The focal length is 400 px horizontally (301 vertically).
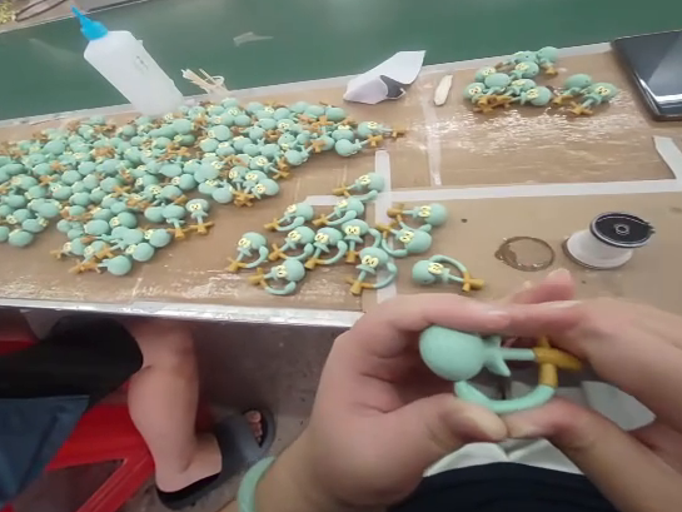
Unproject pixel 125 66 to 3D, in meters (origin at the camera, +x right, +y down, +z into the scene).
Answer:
(-0.280, -0.322, 0.431)

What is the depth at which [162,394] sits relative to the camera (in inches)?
28.85

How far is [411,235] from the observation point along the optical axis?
353mm

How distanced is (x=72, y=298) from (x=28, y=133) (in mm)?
466

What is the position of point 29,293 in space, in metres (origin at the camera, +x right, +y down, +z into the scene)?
(-0.354, 0.054, 0.436)

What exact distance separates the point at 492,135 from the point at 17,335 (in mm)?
1121

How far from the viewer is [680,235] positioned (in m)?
0.336

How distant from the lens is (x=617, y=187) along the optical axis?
0.362 m

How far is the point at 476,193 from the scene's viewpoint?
0.379 metres

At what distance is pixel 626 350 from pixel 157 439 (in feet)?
2.888

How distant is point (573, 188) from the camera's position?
369mm

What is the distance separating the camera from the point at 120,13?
2.944ft

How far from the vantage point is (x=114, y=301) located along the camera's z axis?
408 millimetres

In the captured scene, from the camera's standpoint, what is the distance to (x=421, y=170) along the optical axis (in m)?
0.407

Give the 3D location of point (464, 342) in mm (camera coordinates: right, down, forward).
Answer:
(40, 36, 150)
